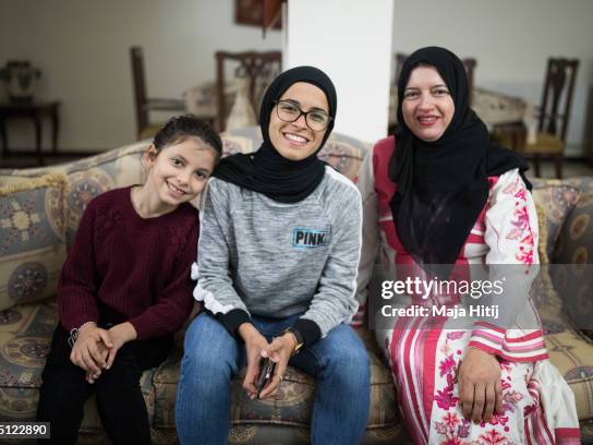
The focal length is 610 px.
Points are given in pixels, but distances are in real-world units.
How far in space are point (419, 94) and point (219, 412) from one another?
35.8 inches

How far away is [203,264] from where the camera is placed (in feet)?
4.87

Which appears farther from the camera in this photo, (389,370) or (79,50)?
(79,50)

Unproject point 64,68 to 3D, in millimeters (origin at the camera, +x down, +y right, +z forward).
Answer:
(-1382, -2074, 5472)

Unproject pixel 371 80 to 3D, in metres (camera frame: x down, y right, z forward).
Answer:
(-0.50, 0.26, 2.11)

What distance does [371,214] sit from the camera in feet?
5.60

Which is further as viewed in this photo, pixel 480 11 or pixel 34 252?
pixel 480 11

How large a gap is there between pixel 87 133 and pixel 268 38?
1883 mm

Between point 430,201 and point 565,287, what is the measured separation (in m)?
0.64

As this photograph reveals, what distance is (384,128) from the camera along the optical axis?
86.4 inches

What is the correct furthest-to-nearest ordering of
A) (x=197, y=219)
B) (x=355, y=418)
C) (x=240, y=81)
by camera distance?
(x=240, y=81)
(x=197, y=219)
(x=355, y=418)

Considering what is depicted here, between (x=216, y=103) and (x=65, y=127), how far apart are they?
2222mm

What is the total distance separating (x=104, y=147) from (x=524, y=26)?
411cm

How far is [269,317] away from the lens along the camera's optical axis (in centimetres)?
153

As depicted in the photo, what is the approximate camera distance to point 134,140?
18.6 ft

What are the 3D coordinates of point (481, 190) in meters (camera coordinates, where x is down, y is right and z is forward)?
(-0.08, 0.46, 1.50)

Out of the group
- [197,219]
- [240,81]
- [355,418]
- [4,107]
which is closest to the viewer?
[355,418]

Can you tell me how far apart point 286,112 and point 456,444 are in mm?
853

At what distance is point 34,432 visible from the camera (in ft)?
4.47

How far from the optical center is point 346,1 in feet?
6.73

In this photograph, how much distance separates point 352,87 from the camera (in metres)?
2.12

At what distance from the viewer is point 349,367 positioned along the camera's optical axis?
4.48ft

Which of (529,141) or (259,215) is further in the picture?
(529,141)
